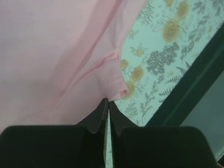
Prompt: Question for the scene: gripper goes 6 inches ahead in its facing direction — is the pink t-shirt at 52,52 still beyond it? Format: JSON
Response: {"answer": false}

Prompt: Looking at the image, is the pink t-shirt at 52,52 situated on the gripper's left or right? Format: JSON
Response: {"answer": "left"}

